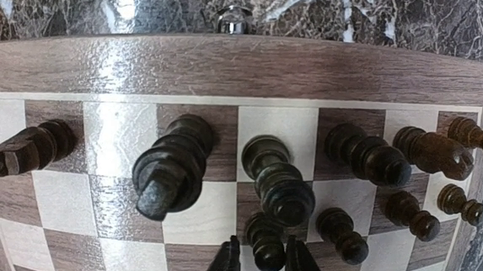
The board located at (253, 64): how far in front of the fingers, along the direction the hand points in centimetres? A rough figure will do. 4 centimeters
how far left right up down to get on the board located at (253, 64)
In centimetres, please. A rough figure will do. Left: 0 centimeters / up: 6 centimeters
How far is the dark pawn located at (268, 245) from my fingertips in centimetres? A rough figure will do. 1 centimeter
